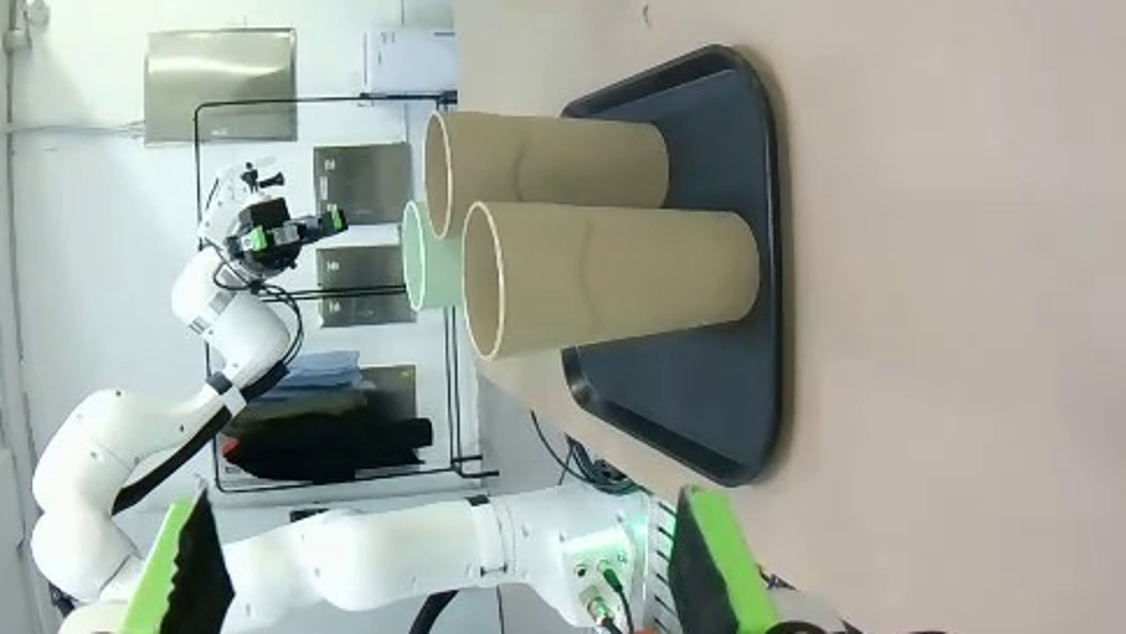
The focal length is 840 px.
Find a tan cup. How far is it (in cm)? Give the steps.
Location: (560, 277)
Edge pixels: (605, 211), (617, 338)
Apparent size = √((617 - 605)² + (338 - 211)²) = 128 px
Real size ≈ 6.8 cm
Distance = focal length × real size / apparent size = 840 × 6.8 / 128 = 44.6 cm
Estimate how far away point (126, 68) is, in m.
4.079
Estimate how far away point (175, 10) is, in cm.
413.7
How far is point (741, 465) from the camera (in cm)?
47.3
